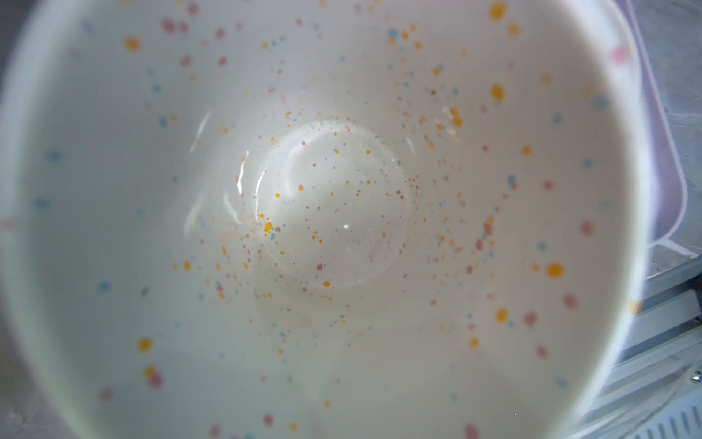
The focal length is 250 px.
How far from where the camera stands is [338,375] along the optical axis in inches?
2.93

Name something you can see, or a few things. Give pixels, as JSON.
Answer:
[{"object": "speckled white cup", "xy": [333, 205]}]

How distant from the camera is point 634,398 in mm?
197
